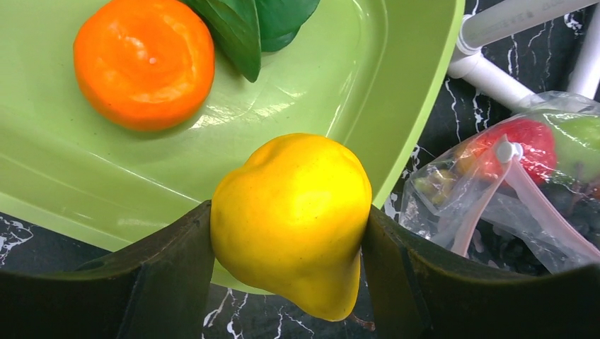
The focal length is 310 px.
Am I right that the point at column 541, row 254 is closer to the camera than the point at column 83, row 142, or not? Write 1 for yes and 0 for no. 0
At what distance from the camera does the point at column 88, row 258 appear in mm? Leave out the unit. 219
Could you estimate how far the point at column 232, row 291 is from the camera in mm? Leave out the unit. 254
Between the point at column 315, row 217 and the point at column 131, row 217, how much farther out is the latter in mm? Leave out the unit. 73
